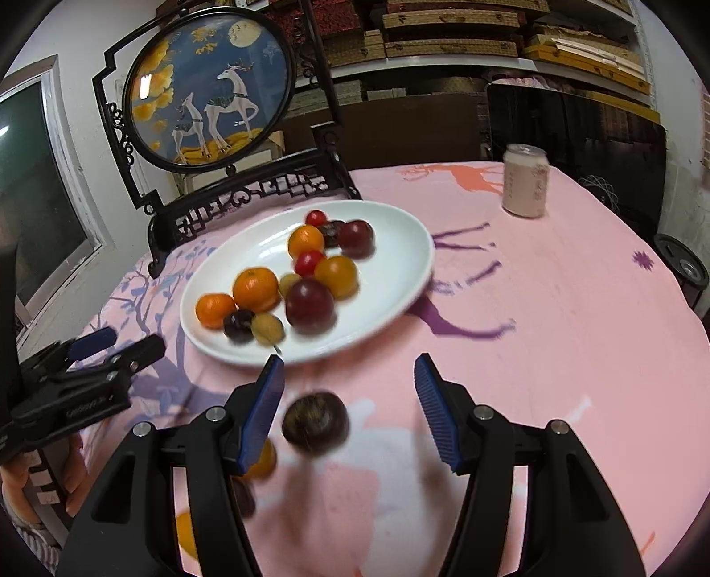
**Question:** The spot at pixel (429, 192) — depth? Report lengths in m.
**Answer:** Roughly 0.407 meters.

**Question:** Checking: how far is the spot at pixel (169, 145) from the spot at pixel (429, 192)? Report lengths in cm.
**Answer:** Roughly 44.4 centimeters.

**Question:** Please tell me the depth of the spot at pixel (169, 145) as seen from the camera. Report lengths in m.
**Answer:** Roughly 0.334 meters.

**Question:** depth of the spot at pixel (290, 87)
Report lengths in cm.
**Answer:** Roughly 34.8 centimeters.

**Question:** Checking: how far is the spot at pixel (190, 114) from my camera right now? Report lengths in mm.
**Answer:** Roughly 320 millimeters.

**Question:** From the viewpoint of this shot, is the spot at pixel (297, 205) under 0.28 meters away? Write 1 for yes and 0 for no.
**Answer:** 0

